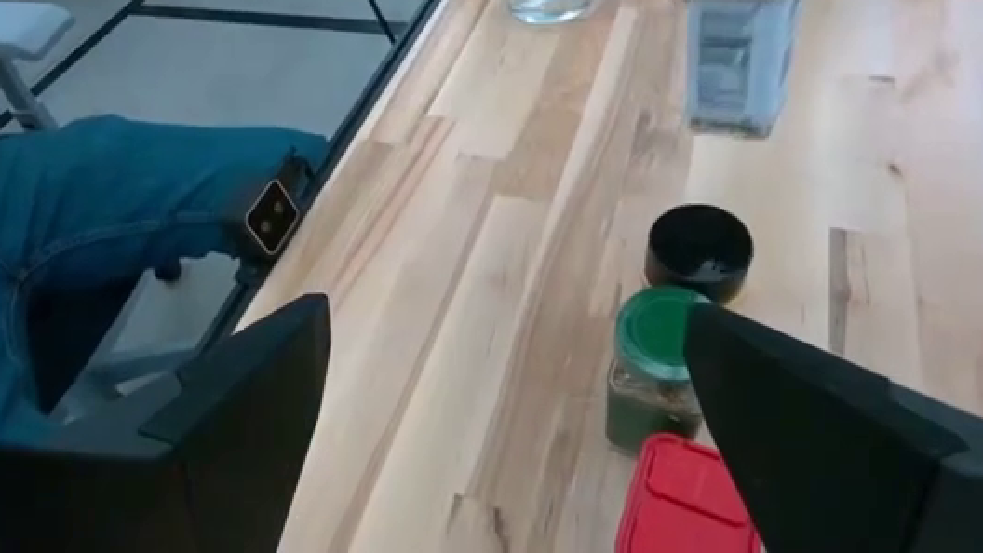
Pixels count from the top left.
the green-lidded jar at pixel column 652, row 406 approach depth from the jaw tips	11.8 cm.
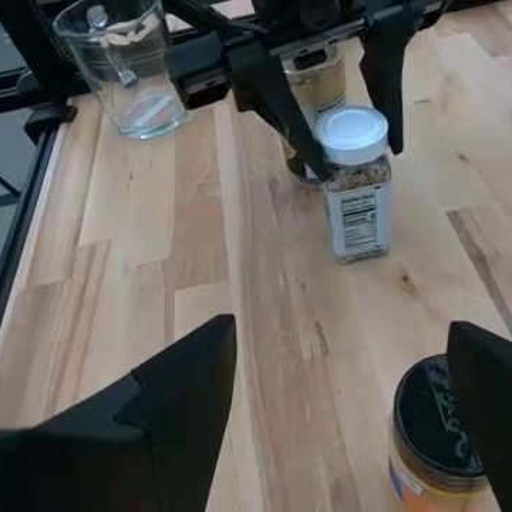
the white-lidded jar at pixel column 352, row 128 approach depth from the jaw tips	19.6 cm.
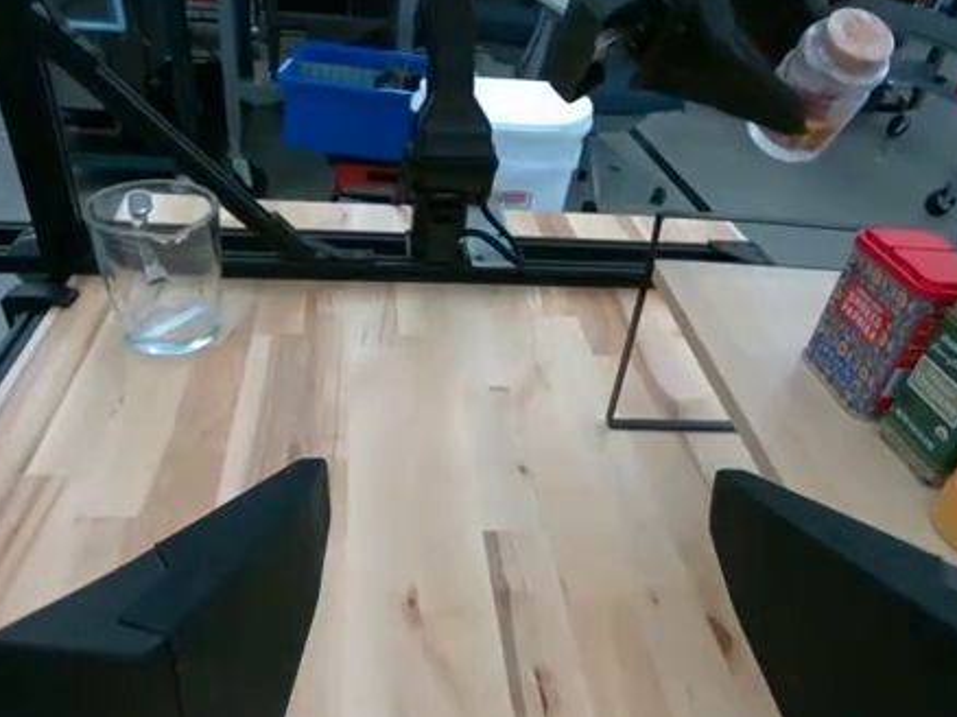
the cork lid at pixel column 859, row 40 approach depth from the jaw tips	23.3 cm.
